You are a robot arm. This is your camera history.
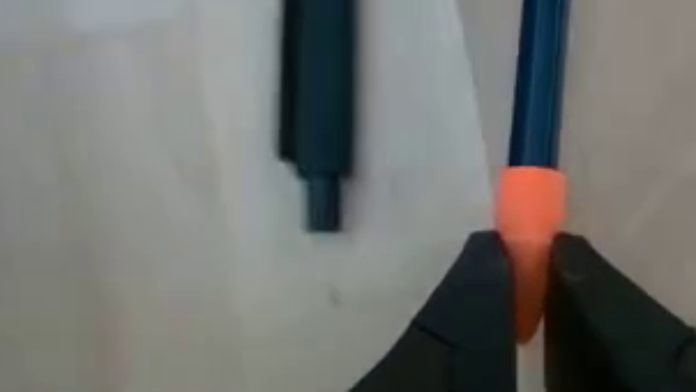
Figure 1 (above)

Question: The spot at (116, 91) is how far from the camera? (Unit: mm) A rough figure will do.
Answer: 142 millimeters

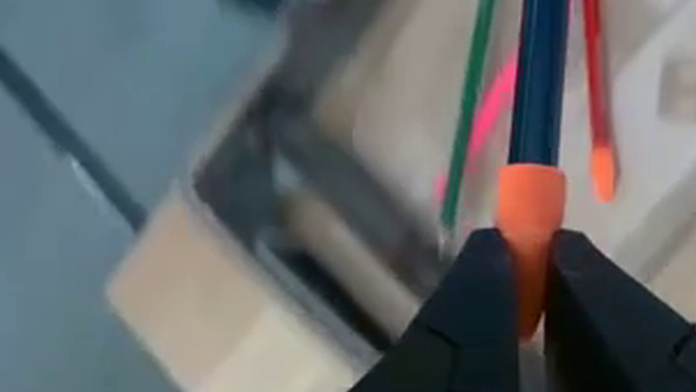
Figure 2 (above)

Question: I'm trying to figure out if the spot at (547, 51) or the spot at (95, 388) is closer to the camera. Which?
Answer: The spot at (547, 51)

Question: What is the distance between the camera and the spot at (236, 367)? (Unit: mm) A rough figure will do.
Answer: 449 millimeters

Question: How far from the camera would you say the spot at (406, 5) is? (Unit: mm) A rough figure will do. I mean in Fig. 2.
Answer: 356 millimeters

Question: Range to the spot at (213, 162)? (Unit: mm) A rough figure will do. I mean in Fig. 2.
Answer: 403 millimeters

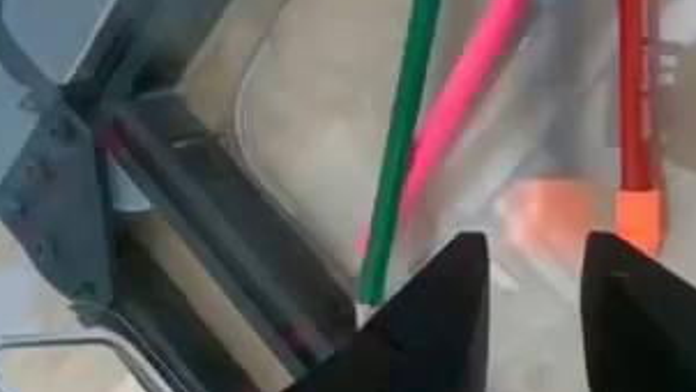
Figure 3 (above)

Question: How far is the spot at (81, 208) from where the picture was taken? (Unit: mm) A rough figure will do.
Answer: 261 millimeters

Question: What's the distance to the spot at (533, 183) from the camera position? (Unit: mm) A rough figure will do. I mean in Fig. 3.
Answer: 195 millimeters

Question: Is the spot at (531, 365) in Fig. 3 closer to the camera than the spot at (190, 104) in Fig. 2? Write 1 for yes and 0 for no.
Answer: 1

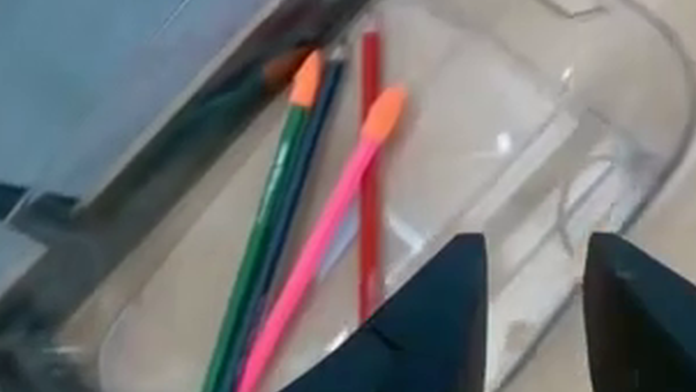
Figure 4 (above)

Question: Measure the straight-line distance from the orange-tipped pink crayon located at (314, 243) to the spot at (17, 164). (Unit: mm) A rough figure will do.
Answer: 1351 millimeters

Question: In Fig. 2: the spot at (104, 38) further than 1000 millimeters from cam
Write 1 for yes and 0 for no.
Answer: 1

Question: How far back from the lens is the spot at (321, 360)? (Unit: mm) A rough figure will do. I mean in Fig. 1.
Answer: 129 millimeters

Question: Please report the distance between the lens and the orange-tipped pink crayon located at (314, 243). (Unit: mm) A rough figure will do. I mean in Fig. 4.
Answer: 320 millimeters

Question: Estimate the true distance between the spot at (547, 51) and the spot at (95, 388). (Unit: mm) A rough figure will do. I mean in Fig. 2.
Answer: 1930 millimeters

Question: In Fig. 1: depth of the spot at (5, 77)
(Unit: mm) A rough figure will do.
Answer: 148 millimeters

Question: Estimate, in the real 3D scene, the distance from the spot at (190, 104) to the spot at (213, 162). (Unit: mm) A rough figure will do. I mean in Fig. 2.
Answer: 1227 millimeters

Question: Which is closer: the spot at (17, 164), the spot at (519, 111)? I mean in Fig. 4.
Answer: The spot at (519, 111)

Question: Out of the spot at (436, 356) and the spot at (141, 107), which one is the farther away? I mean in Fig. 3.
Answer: The spot at (141, 107)

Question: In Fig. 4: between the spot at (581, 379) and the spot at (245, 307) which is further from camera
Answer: The spot at (245, 307)

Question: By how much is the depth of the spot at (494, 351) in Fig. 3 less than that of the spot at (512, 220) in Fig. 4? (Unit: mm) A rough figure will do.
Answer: 87 millimeters

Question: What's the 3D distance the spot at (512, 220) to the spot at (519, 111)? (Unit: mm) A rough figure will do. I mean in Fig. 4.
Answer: 46 millimeters

